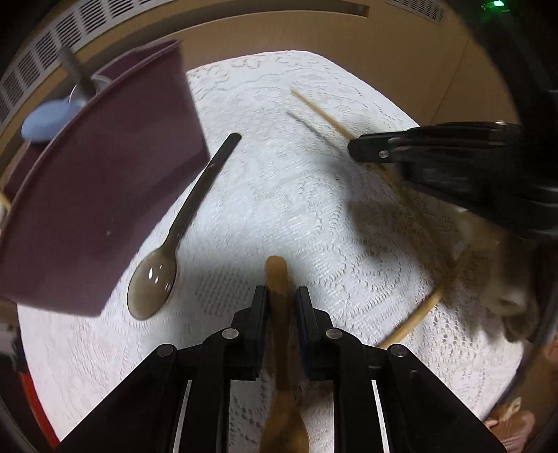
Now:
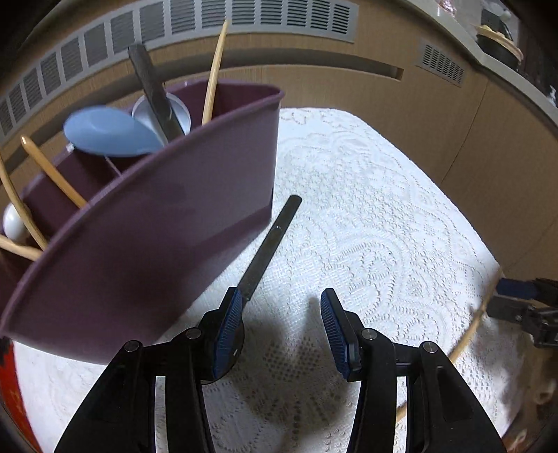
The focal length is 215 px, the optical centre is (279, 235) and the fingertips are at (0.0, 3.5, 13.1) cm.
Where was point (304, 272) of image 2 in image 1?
[237, 204]
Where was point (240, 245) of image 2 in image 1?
[182, 187]
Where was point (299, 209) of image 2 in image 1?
[237, 146]
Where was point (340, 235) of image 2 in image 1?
[279, 164]
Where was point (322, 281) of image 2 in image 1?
[255, 211]
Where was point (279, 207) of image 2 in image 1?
[218, 146]
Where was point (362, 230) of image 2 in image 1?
[305, 157]
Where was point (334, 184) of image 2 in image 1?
[278, 117]
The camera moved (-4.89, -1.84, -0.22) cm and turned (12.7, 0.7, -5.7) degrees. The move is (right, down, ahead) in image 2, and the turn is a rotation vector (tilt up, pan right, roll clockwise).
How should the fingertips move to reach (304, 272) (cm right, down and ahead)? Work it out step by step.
Same point in image 1: (237, 204)
Lens distortion: small
Corrected for the turn = (237, 204) rotated by (-12.7, -0.7, 5.7) degrees = (236, 248)
Parallax in x = 236 − 304 = -68 px
Pixels from centre = 236 − 279 = -43 px
Depth = (focal length × move right − pixels from centre × move ahead) / parallax = (215 × (-4.89) − (-43) × (-0.22)) / (-68) = (-1051.35 − 9.46) / (-68) = -1060.81 / (-68) = 15.6 cm
Right of the camera = (x − centre x) × depth / focal length = (304 − 279) × 15.6 / 215 = 1.8 cm
Down from the camera = (y − centre y) × depth / focal length = (272 − 235) × 15.6 / 215 = 2.7 cm
From the fingertips = (right, down, depth) − fingertips = (1.8, 2.7, 15.6) − (0.0, 3.5, 13.1) = (1.8, -0.8, 2.5) cm
Is that point where the fingertips would close? no
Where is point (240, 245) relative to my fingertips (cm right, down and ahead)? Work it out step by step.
Same point in image 1: (182, 187)
Lens distortion: too large to triangulate
Estimated depth ≈ 15.0 cm
Right of the camera = (x − centre x) × depth / focal length = (240 − 279) × 15.0 / 215 = -2.7 cm
Down from the camera = (y − centre y) × depth / focal length = (245 − 235) × 15.0 / 215 = 0.7 cm
From the fingertips = (right, down, depth) − fingertips = (-2.7, 0.7, 15.0) − (0.0, 3.5, 13.1) = (-2.7, -2.8, 1.9) cm
Is that point where the fingertips would close? no
